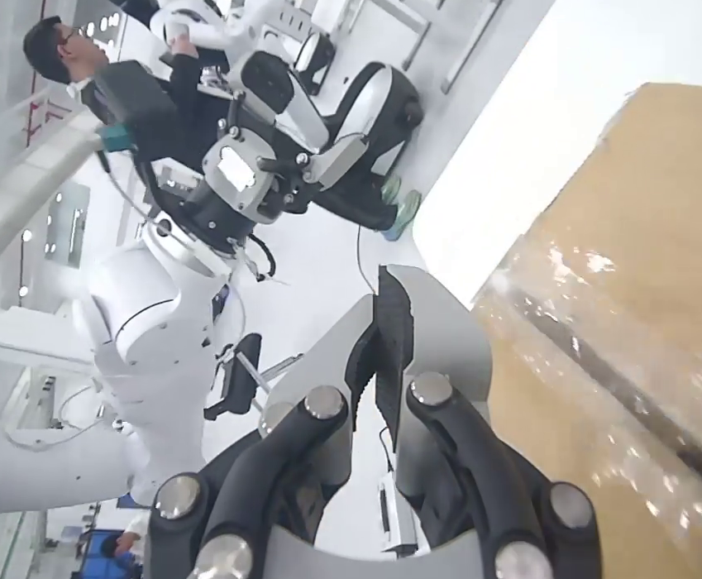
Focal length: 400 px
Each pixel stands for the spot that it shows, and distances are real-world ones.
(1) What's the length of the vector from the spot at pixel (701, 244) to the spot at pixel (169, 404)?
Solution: 452 millimeters.
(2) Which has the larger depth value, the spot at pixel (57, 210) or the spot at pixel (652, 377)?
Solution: The spot at pixel (57, 210).
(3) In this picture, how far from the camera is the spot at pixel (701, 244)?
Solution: 135 millimeters.
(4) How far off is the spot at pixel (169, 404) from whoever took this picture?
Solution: 422 millimeters.
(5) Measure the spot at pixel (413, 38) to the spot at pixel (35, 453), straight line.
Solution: 2699 millimeters.
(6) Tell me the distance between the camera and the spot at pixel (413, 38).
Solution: 2394 millimeters.
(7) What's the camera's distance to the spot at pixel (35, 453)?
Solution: 443 millimeters.
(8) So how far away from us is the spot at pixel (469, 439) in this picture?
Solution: 72 millimeters.
